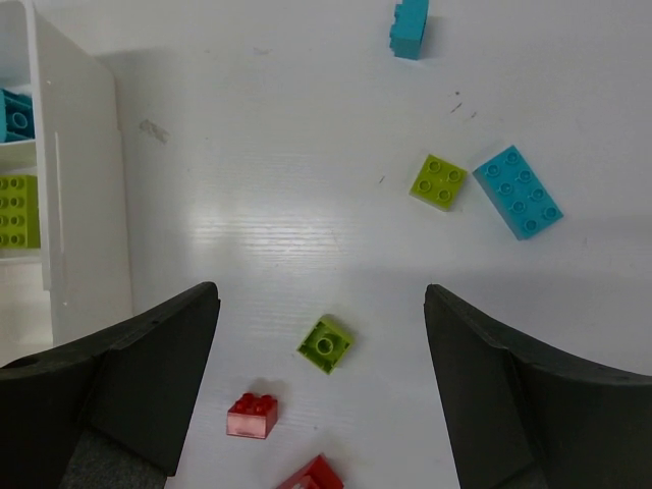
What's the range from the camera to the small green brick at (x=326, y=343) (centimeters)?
31.2

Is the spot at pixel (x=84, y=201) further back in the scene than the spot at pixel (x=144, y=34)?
no

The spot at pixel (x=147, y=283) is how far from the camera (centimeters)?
34.9

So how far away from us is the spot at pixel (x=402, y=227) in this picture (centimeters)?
31.9

